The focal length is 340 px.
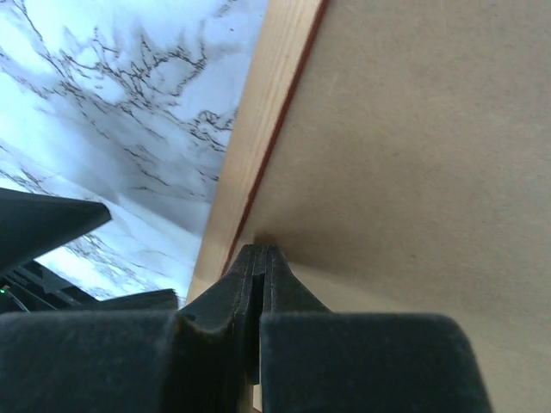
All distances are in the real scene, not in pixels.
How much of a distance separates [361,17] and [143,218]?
0.156 metres

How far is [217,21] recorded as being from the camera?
0.121 metres

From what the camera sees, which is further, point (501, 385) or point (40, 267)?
point (40, 267)

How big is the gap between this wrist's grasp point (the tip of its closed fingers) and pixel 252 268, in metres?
0.037

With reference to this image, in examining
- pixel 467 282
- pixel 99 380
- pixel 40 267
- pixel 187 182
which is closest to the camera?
pixel 99 380

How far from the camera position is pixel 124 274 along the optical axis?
9.37 inches

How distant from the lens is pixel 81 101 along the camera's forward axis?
0.168 meters

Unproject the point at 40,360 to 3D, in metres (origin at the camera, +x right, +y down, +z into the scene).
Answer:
(-0.022, 0.014, 0.031)

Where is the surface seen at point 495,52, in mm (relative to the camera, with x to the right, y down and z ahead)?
(56, -40, 85)

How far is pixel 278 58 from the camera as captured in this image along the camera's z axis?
11.0 centimetres

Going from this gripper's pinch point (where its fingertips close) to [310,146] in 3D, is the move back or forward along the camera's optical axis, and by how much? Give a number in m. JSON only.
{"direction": "back", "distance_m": 0.030}

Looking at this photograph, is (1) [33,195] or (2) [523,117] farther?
(1) [33,195]

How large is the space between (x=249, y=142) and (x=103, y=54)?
8.2cm

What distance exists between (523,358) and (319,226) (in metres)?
0.097

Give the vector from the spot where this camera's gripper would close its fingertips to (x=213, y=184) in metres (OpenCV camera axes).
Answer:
(-0.024, -0.031, 0.012)

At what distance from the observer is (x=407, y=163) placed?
0.356ft

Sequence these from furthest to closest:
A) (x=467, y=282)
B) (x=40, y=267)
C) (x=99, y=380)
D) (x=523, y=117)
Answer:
(x=40, y=267)
(x=467, y=282)
(x=523, y=117)
(x=99, y=380)

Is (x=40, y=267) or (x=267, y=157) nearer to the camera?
(x=267, y=157)

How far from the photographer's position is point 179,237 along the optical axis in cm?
19.2

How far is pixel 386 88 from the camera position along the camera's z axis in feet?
0.326

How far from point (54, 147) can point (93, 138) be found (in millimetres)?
37

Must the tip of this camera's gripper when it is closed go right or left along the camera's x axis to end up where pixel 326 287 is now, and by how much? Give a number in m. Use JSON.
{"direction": "right", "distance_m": 0.028}

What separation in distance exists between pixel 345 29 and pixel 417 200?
2.32 inches

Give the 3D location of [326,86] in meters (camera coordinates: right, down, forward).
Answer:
(0.016, -0.039, 0.107)

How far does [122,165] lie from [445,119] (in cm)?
15.6

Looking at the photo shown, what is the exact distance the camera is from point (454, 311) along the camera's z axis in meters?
0.133

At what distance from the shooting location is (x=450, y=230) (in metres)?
0.115
